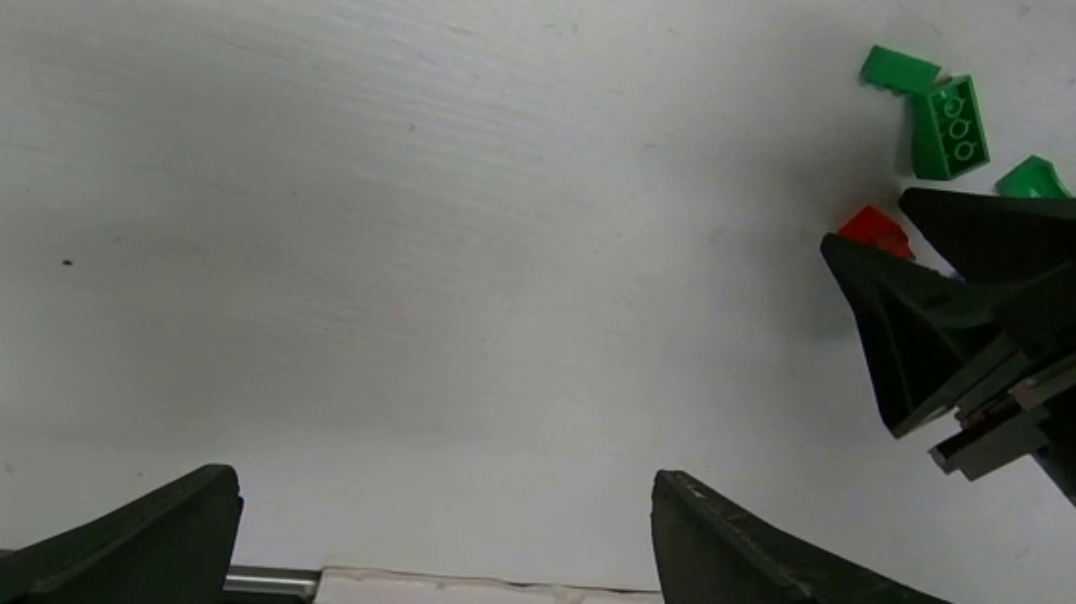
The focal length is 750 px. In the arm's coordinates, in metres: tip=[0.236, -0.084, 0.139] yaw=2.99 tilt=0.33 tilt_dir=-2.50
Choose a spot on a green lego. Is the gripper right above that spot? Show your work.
Green lego: at (949, 138)
Where the gripper would land: (364, 220)
Gap right in the picture ≈ 0.206 m
Gap up in the picture ≈ 0.018 m
Picture right, in the arm's axes = (cos(yaw), sin(yaw)) = (cos(2.99), sin(2.99)) = (-0.989, 0.151)
Picture up, in the arm's axes = (-sin(yaw), cos(yaw)) = (-0.151, -0.989)
Move = gap right * picture right + gap up * picture up = 0.206 * (-0.989, 0.151) + 0.018 * (-0.151, -0.989) = (-0.206, 0.013) m
New position = tip + move = (0.236, -0.084) + (-0.206, 0.013) = (0.030, -0.071) m
Distance to move = sqrt((-0.206)^2 + 0.013^2) = 0.206 m
Lined up (within 0.02 m)? 0.206 >= 0.02, so no
